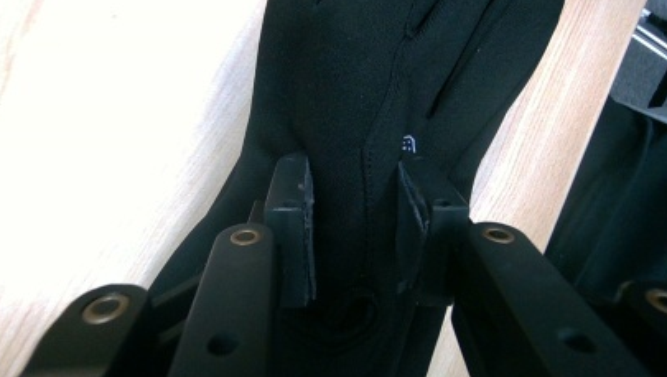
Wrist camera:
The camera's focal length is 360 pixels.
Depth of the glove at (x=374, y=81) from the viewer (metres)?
0.10
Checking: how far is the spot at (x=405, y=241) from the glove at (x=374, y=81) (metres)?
0.04
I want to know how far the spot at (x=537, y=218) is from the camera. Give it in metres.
0.18
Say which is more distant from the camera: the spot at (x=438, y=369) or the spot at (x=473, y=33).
spot at (x=438, y=369)
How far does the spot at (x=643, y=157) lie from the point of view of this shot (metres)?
0.21
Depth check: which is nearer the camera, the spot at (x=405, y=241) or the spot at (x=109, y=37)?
spot at (x=405, y=241)
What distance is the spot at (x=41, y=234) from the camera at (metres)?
0.15
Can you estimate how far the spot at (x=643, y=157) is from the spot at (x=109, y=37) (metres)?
0.29
